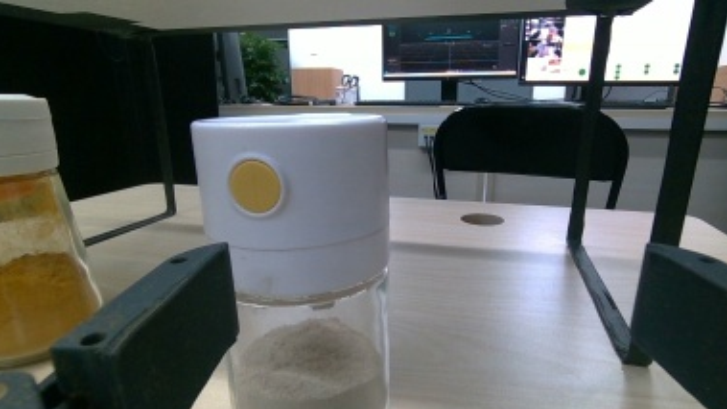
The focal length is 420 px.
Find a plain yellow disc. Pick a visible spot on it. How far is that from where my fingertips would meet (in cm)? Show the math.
Where the fingertips would meet: at (427, 261), depth ≈ 11.2 cm
Plain yellow disc: at (256, 183), depth ≈ 11.7 cm
Ahead = object depth − fingertip depth = 11.7 − 11.2 = 0.5 cm
Right of the fingertips ≈ -4.8 cm
Down from the fingertips ≈ -2.1 cm
Total distance = √(ahead² + right² + down²) = √(0.5² + (-4.8)² + (-2.1)²) = 5.3 cm
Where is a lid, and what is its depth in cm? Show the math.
Location: (20, 129)
Edge pixels: (23, 95), (23, 173)
Apparent size = 173 − 95 = 78 px
Real size ≈ 3.9 cm
Depth = focal length × real size / apparent size = 420 × 3.9 / 78 = 21.0 cm
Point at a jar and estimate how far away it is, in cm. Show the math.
Location: (43, 292)
Edge pixels: (45, 100), (45, 356)
Apparent size = 356 − 100 = 256 px
Real size ≈ 14.0 cm
Depth = focal length × real size / apparent size = 420 × 14.0 / 256 = 23.0 cm
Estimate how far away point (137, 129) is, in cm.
144.7
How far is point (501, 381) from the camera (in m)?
0.225
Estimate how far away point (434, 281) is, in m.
0.347
